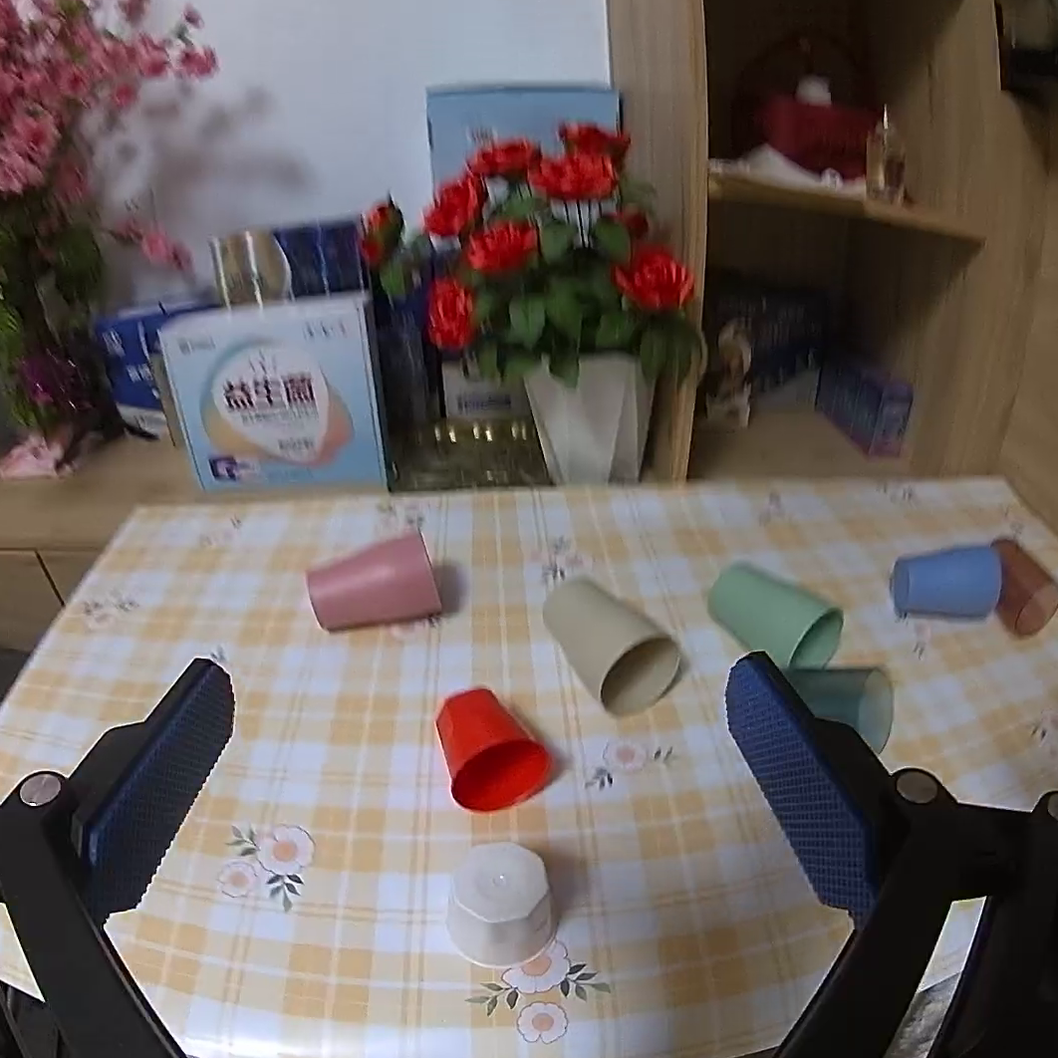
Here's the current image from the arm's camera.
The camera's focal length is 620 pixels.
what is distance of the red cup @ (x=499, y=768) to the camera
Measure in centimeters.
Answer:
38.1 cm, roughly.
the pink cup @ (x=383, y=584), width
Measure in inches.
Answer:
Somewhere near 2.5 in.
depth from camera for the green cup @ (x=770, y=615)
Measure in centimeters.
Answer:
Maybe 42.5 cm.
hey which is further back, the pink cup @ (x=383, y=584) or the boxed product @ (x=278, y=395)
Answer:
It's the boxed product.
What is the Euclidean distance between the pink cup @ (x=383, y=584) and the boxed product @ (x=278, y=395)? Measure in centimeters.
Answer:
They're about 35.5 cm apart.
